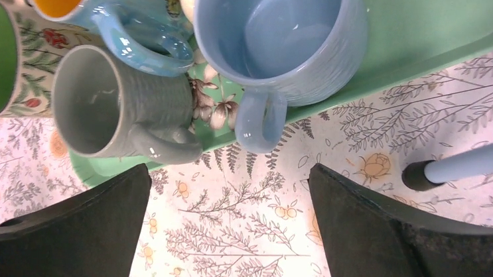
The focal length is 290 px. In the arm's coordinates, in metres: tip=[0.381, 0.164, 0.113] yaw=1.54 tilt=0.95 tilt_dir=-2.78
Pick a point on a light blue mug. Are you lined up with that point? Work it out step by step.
Light blue mug: at (281, 24)
Going straight down, the gripper lands at: (289, 153)
Offset right in the picture ≈ -0.001 m
Offset up in the picture ≈ 0.104 m
Picture right, in the arm's axes = (cos(yaw), sin(yaw)) = (cos(1.54), sin(1.54)) = (0.031, 1.000)
Picture up, in the arm's axes = (-sin(yaw), cos(yaw)) = (-1.000, 0.031)
Move = offset right × picture right + offset up × picture up = -0.001 × (0.031, 1.000) + 0.104 × (-1.000, 0.031) = (-0.104, 0.002) m
Target = tip + move = (0.381, 0.164) + (-0.104, 0.002) = (0.277, 0.166) m
Length of the move = √((-0.104)² + 0.002²) = 0.104 m
Lined up (within 0.02 m)? 0.104 ≥ 0.02, so no
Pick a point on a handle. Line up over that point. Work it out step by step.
Handle: at (259, 125)
Going straight down, the gripper lands at: (289, 153)
Offset right in the picture ≈ 0.004 m
Offset up in the picture ≈ 0.023 m
Picture right, in the arm's axes = (cos(yaw), sin(yaw)) = (cos(1.54), sin(1.54)) = (0.031, 1.000)
Picture up, in the arm's axes = (-sin(yaw), cos(yaw)) = (-1.000, 0.031)
Move = offset right × picture right + offset up × picture up = 0.004 × (0.031, 1.000) + 0.023 × (-1.000, 0.031) = (-0.023, 0.005) m
Target = tip + move = (0.381, 0.164) + (-0.023, 0.005) = (0.358, 0.169) m
Length of the move = √((-0.023)² + 0.005²) = 0.024 m
Lined up to begin with (within 0.02 m)? 0.024 ≥ 0.02, so no
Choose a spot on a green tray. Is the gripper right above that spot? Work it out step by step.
Green tray: at (439, 12)
Going straight down, the gripper lands at: (289, 153)
Offset right in the picture ≈ 0.105 m
Offset up in the picture ≈ 0.099 m
Picture right, in the arm's axes = (cos(yaw), sin(yaw)) = (cos(1.54), sin(1.54)) = (0.031, 1.000)
Picture up, in the arm's axes = (-sin(yaw), cos(yaw)) = (-1.000, 0.031)
Move = offset right × picture right + offset up × picture up = 0.105 × (0.031, 1.000) + 0.099 × (-1.000, 0.031) = (-0.096, 0.108) m
Target = tip + move = (0.381, 0.164) + (-0.096, 0.108) = (0.285, 0.272) m
Length of the move = √((-0.096)² + 0.108²) = 0.144 m
Lined up (within 0.02 m)? 0.144 ≥ 0.02, so no
